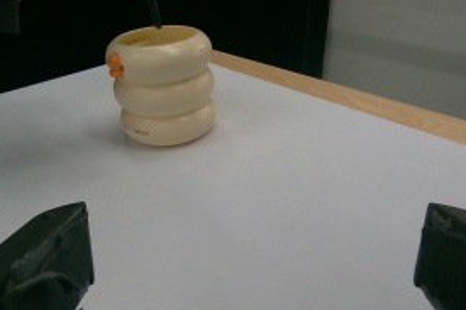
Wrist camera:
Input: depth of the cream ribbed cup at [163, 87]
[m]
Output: ~0.340 metres.
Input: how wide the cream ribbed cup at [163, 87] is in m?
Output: ~0.095 metres.
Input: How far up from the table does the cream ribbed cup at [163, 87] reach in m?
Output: ~0.099 metres.
